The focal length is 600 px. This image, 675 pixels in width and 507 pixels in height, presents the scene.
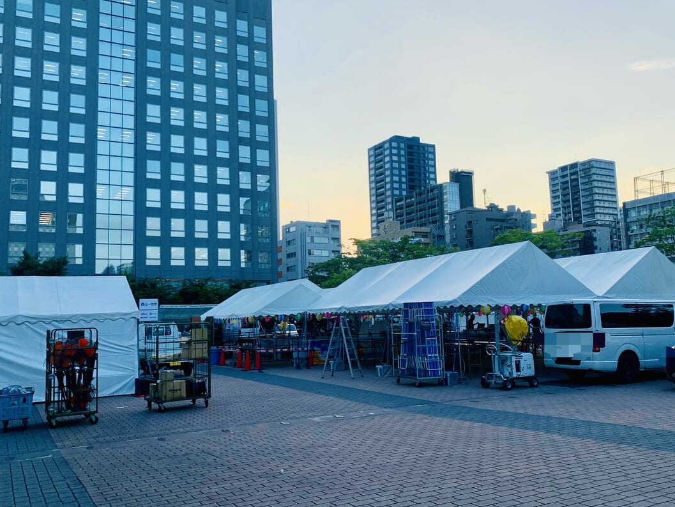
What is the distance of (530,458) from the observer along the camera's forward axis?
7.94 m

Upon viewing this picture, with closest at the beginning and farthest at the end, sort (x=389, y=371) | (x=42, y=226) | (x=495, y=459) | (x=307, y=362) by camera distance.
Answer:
(x=495, y=459) < (x=389, y=371) < (x=307, y=362) < (x=42, y=226)

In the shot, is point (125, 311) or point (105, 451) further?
point (125, 311)

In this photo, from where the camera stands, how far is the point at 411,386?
56.6 ft

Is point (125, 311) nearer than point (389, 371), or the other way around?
point (125, 311)

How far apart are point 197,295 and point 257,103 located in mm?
25633

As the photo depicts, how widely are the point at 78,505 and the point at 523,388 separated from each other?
40.6 feet

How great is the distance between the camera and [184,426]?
1168 centimetres

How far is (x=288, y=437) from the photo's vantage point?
10.1m

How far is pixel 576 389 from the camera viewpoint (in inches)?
605

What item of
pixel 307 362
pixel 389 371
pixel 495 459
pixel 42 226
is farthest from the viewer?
pixel 42 226

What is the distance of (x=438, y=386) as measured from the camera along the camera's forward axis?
17.1 metres

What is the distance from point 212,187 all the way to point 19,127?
19689 millimetres

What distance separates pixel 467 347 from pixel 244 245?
49.6 meters

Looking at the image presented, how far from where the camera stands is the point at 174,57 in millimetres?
66418

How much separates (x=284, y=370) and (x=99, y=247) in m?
42.1

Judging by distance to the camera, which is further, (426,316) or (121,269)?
(121,269)

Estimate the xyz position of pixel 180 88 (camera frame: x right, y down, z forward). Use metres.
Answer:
(-17.35, -18.19, 66.01)

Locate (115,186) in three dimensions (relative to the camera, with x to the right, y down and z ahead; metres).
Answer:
(-22.90, -6.91, 61.59)

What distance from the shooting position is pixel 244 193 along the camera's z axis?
226 feet

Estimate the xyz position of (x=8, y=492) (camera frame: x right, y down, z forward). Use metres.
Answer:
(-3.89, 2.82, 7.07)

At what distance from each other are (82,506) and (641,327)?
14770mm

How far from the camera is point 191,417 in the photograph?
12.8m
